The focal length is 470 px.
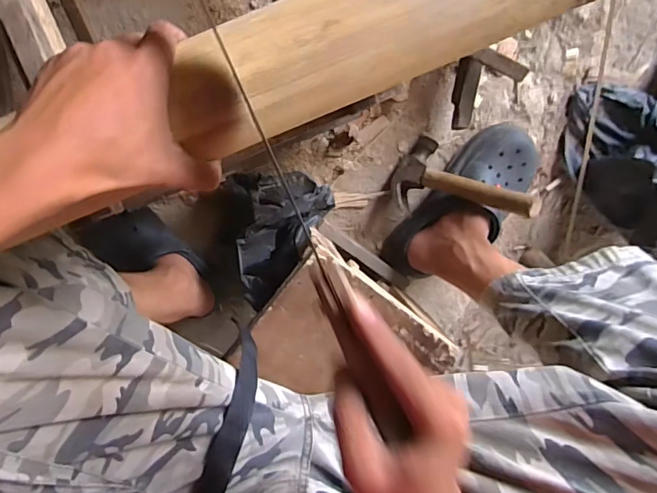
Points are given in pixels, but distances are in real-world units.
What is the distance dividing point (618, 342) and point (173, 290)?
493mm

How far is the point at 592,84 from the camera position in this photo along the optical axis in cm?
79.4

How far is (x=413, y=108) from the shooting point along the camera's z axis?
74.5cm

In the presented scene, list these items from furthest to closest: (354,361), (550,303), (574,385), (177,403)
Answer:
(550,303) → (574,385) → (177,403) → (354,361)

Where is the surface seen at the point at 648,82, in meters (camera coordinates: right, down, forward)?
(0.523, -0.275, 0.826)

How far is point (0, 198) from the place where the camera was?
222 millimetres

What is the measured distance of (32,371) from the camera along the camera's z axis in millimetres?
348

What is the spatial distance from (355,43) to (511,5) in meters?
0.104

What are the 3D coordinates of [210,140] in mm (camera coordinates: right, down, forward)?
(-79, -71, 304)

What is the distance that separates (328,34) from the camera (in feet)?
0.947

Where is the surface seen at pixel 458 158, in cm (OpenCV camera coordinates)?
(20.0, -14.0, 75.7)

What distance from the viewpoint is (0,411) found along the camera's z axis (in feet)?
1.105

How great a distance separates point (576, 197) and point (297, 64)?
0.701 metres

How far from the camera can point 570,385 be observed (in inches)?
18.36

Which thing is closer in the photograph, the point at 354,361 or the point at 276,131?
the point at 354,361

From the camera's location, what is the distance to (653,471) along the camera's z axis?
0.416 m

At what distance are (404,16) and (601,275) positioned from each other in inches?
16.68

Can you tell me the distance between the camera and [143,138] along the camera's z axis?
0.267 meters

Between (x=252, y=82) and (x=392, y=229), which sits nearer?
(x=252, y=82)

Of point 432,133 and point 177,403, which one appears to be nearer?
point 177,403

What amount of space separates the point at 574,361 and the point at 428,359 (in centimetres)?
15.3

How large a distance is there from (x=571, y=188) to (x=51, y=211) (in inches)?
32.24

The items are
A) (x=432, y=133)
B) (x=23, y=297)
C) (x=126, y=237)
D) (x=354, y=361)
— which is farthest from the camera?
(x=432, y=133)
